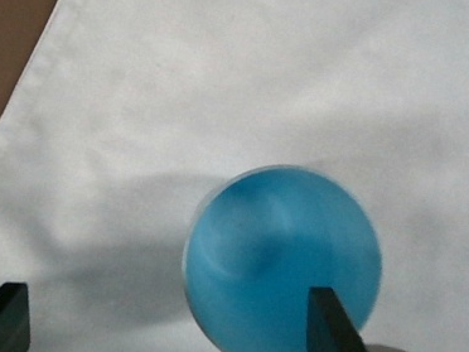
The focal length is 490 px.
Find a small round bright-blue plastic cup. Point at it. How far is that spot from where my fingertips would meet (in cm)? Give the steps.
Where the fingertips would meet: pixel (168, 310), depth ≈ 16.4 cm
Small round bright-blue plastic cup: pixel (280, 232), depth ≈ 25.3 cm
Forward = object depth − fingertip depth = 25.3 − 16.4 = 8.9 cm
Right of the fingertips ≈ 5.2 cm
Down from the fingertips ≈ -0.6 cm
Distance = √(forward² + right² + down²) = √(8.9² + 5.2² + (-0.6)²) = 10.3 cm
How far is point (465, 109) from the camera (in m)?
0.28
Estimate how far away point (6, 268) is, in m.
0.23
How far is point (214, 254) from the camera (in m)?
0.25
